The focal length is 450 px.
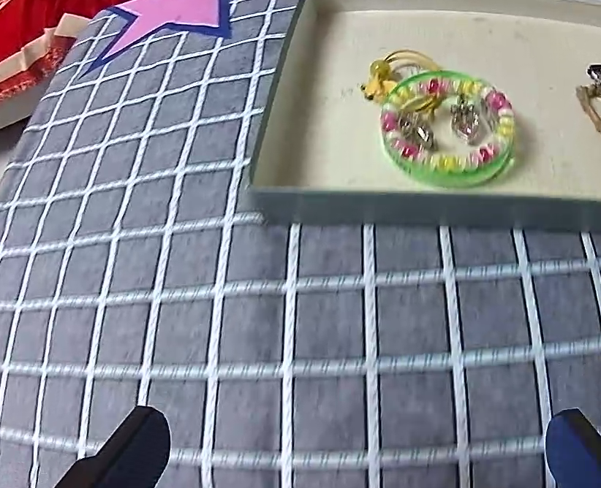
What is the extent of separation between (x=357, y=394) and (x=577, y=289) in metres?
0.120

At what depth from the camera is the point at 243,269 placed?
237mm

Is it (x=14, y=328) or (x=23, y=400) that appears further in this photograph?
(x=14, y=328)

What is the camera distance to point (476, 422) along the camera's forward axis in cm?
17.5

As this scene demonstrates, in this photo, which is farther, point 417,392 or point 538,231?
point 538,231

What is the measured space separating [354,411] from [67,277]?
198 millimetres

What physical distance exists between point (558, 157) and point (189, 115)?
24.6cm

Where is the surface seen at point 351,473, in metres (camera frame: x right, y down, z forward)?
(0.020, 0.099, 0.177)

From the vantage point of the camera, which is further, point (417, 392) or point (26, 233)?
point (26, 233)

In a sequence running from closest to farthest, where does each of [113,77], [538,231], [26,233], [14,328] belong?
1. [538,231]
2. [14,328]
3. [26,233]
4. [113,77]

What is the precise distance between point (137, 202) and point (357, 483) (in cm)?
21.2

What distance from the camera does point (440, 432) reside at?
0.580ft

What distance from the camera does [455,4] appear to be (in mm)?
305

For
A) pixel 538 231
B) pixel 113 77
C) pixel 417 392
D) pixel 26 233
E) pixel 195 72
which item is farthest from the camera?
pixel 113 77

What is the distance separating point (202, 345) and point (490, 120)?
20.1 cm

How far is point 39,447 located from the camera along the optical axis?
0.700ft

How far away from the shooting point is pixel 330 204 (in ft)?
0.719

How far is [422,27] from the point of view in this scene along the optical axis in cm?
30.5

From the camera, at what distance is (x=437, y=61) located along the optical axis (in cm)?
28.2

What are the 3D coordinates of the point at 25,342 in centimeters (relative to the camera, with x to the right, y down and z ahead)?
(-18.1, 5.9, 24.9)

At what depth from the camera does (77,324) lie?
246 millimetres

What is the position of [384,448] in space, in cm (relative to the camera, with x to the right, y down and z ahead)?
(3.5, 8.9, 17.9)

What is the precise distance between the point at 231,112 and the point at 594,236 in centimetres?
24.2
